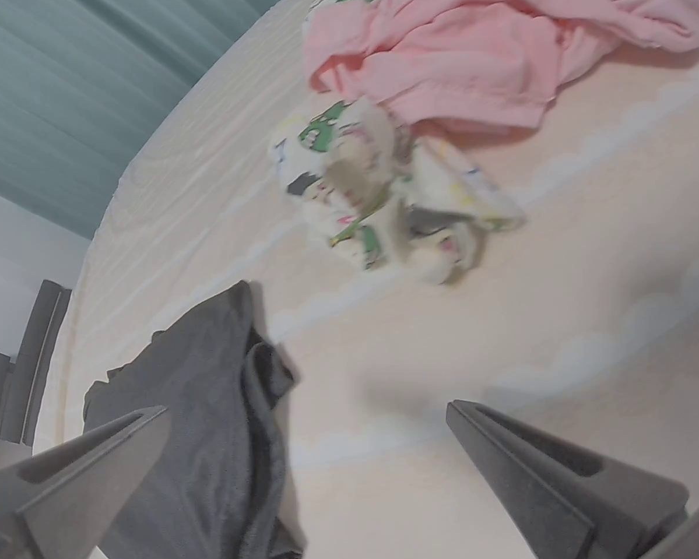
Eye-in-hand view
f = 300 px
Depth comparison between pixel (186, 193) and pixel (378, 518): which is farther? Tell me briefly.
Farther: pixel (186, 193)

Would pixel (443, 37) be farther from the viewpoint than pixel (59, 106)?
No.

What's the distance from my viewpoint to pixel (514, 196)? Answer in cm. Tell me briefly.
13.7cm from the camera.

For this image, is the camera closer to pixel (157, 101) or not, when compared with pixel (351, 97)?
No.

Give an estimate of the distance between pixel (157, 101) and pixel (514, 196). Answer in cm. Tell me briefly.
Somewhere around 177.2cm.

